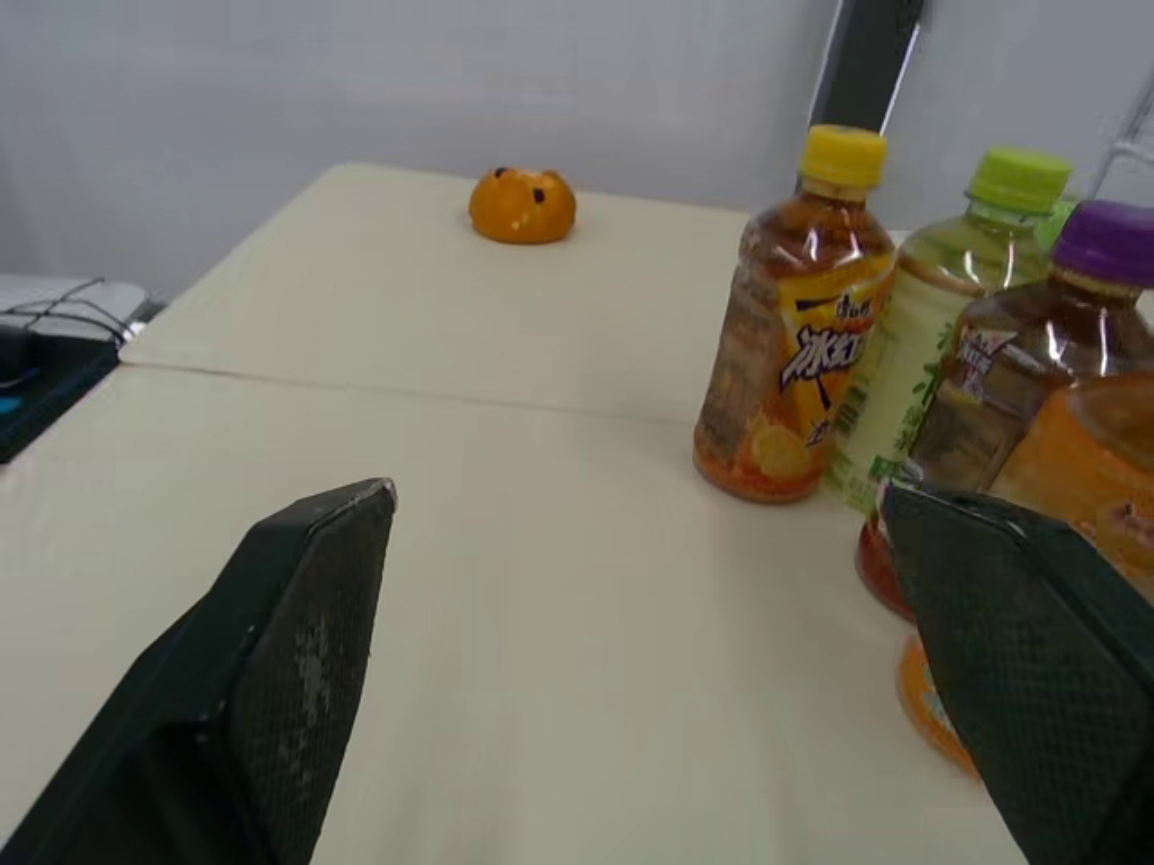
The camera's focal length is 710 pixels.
If someone wrote a minus sign in front of their answer for the length of the cap seen at 842,154 minus the length of the orange toy, did they err?
Answer: no
Which would be easier to squeeze onto a nearly full shelf, the cap seen at 842,154 or the orange toy?
Answer: the cap
Which way would you flick the orange toy, right or left from the camera's view, to widen its gap to the cap seen at 842,154?
Answer: left
If the image were rotated a full 360 degrees, which side would the cap seen at 842,154 be on, left or right?
Answer: right
